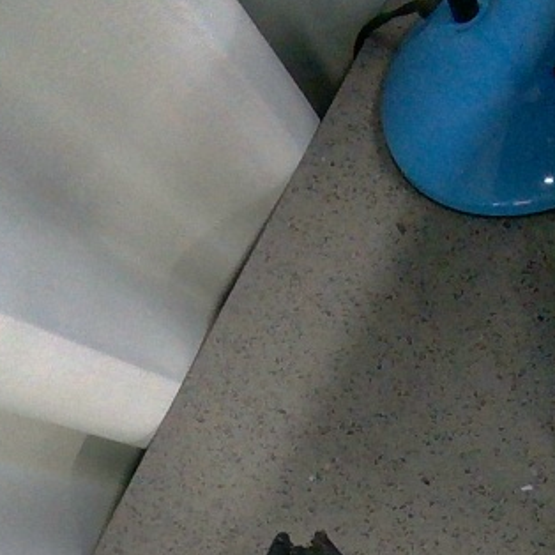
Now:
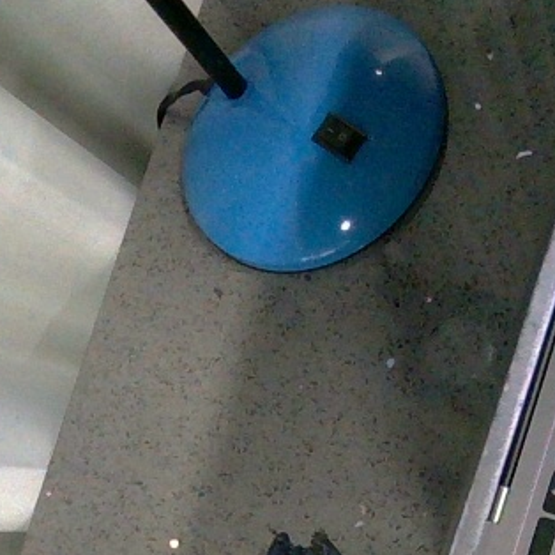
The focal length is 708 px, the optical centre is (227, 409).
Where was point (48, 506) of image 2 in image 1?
[178, 421]
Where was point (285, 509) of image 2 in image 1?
[444, 461]
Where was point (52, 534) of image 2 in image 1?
[177, 450]
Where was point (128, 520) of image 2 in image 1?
[263, 447]
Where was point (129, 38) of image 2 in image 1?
out of view
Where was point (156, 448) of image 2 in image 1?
[306, 378]
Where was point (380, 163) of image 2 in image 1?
out of view
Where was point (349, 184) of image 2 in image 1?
out of view
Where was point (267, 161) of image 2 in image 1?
[487, 94]
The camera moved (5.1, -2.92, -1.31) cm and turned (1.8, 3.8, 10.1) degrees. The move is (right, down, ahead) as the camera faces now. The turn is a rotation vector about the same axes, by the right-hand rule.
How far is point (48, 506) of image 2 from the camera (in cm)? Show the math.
Match in image 1: (178, 421)
Lens distortion: small
With the camera's turn undone = (178, 421) rotated by (-1.8, -3.8, -10.1) degrees = (136, 456)
Parallax in x = 136 − 48 = 88 px
Pixels from centre = 136 − 227 = -91 px
Depth = (focal length × move right − pixels from centre × move ahead) ÷ parallax = (708 × 5.1 − (-91) × (-1.31)) ÷ 88 = (3610.8 − 119.21) ÷ 88 = 3491.59 ÷ 88 = 39.7 cm
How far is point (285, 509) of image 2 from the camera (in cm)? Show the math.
Match in image 1: (444, 461)
Lens distortion: small
With the camera's turn undone = (444, 461) rotated by (-1.8, -3.8, -10.1) degrees = (402, 448)
Parallax in x = 402 − 285 = 117 px
Pixels from centre = 402 − 227 = 175 px
Depth = (focal length × move right − pixels from centre × move ahead) ÷ parallax = (708 × 5.1 − 175 × (-1.31)) ÷ 117 = (3610.8 − (-229.25)) ÷ 117 = 3840.05 ÷ 117 = 32.8 cm
